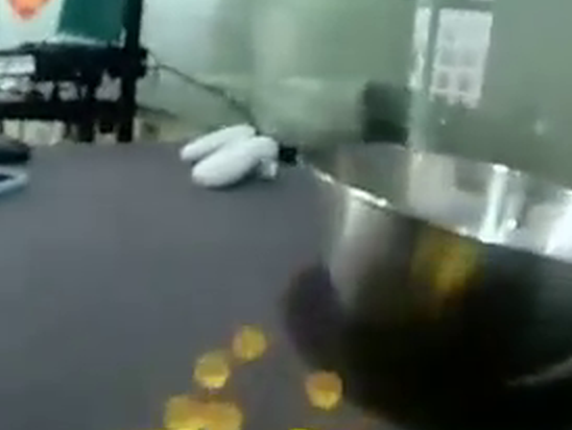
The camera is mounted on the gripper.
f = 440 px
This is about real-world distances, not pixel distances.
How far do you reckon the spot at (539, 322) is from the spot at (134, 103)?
864 mm
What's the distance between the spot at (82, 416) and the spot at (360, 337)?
142 mm
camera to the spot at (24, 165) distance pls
467 mm
